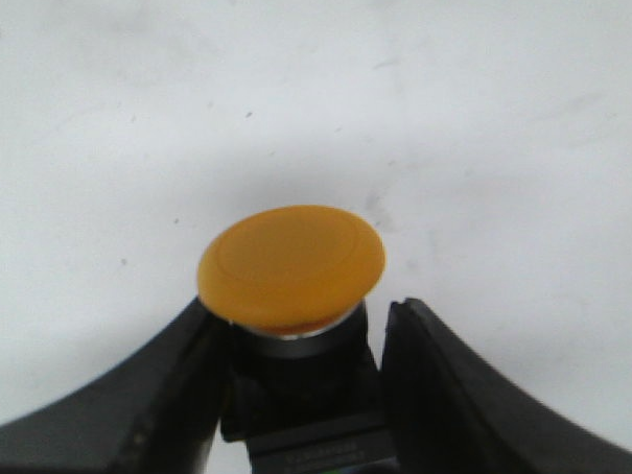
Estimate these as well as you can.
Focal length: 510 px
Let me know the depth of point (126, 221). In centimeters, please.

18.2 cm.

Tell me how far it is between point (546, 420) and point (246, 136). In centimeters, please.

It's about 13.9 cm.

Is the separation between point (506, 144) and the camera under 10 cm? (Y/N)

N

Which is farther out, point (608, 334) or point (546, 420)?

That's point (608, 334).

